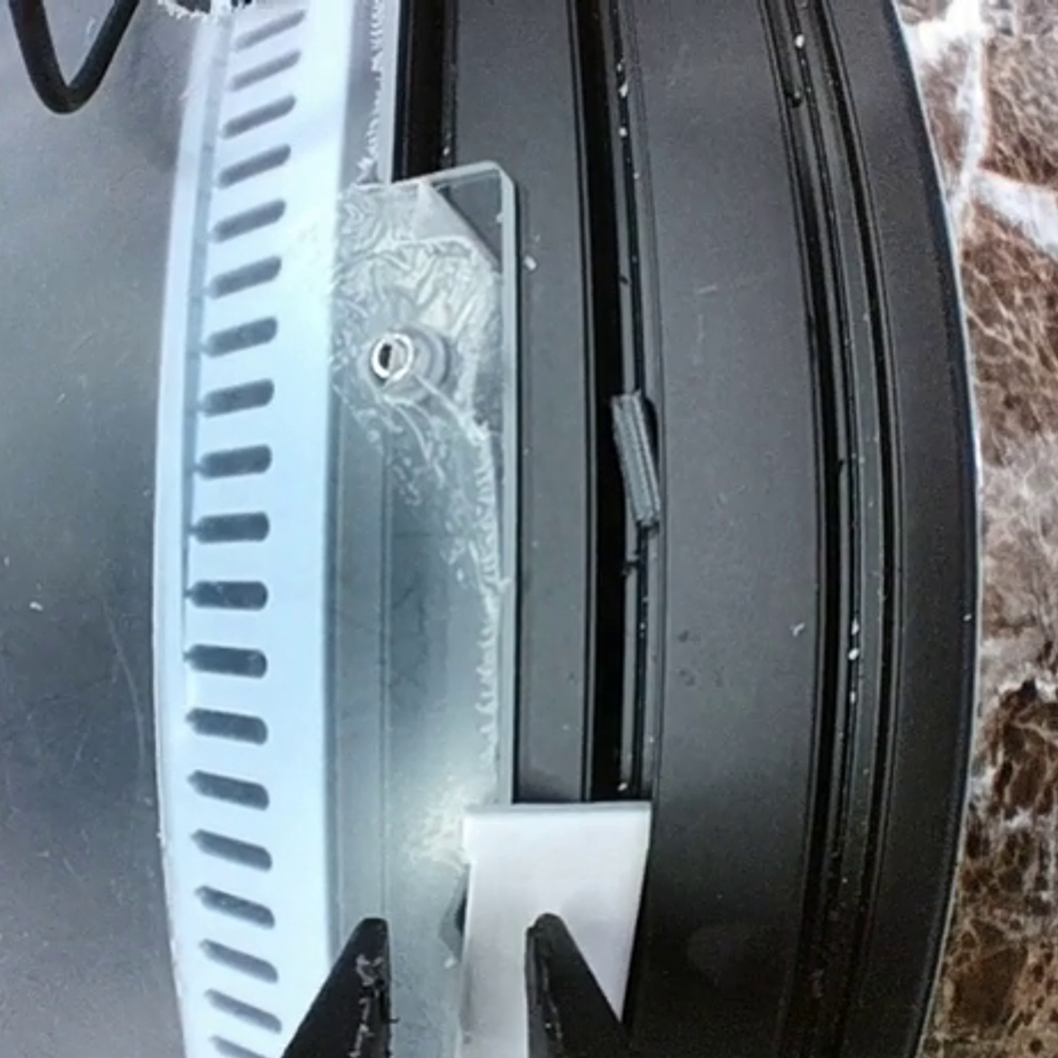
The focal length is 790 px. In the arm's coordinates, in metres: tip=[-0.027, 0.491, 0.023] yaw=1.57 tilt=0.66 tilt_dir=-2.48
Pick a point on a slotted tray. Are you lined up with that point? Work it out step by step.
Slotted tray: at (237, 527)
Spot straight below the gripper: (483, 927)
Gap right in the picture ≈ -0.044 m
Gap up in the picture ≈ 0.058 m
Picture right, in the arm's axes = (cos(yaw), sin(yaw)) = (cos(1.57), sin(1.57)) = (0.001, 1.000)
Picture up, in the arm's axes = (-sin(yaw), cos(yaw)) = (-1.000, 0.001)
Move = gap right · picture right + gap up · picture up = -0.044 · (0.001, 1.000) + 0.058 · (-1.000, 0.001) = (-0.058, -0.044) m
Goal = tip + move = (-0.027, 0.491) + (-0.058, -0.044) = (-0.085, 0.447) m
Length of the move = √((-0.058)² + (-0.044)²) = 0.073 m
Lined up (within 0.02 m)? 0.073 ≥ 0.02, so no
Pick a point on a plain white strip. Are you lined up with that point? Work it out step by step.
Plain white strip: at (580, 859)
Spot straight below the gripper: (483, 927)
Gap right in the picture ≈ 0.013 m
Gap up in the picture ≈ 0.012 m
Picture right, in the arm's axes = (cos(yaw), sin(yaw)) = (cos(1.57), sin(1.57)) = (0.001, 1.000)
Picture up, in the arm's axes = (-sin(yaw), cos(yaw)) = (-1.000, 0.001)
Move = gap right · picture right + gap up · picture up = 0.013 · (0.001, 1.000) + 0.012 · (-1.000, 0.001) = (-0.012, 0.013) m
Goal = tip + move = (-0.027, 0.491) + (-0.012, 0.013) = (-0.039, 0.504) m
Length of the move = √((-0.012)² + 0.013²) = 0.018 m
Lined up (within 0.02 m)? 0.018 < 0.02, so yes
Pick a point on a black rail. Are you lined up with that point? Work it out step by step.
Black rail: at (729, 575)
Spot straight below the gripper: (483, 927)
Gap right in the picture ≈ 0.032 m
Gap up in the picture ≈ 0.048 m
Picture right, in the arm's axes = (cos(yaw), sin(yaw)) = (cos(1.57), sin(1.57)) = (0.001, 1.000)
Picture up, in the arm's axes = (-sin(yaw), cos(yaw)) = (-1.000, 0.001)
Move = gap right · picture right + gap up · picture up = 0.032 · (0.001, 1.000) + 0.048 · (-1.000, 0.001) = (-0.048, 0.032) m
Goal = tip + move = (-0.027, 0.491) + (-0.048, 0.032) = (-0.075, 0.523) m
Length of the move = √((-0.048)² + 0.032²) = 0.058 m
Lined up (within 0.02 m)? 0.058 ≥ 0.02, so no
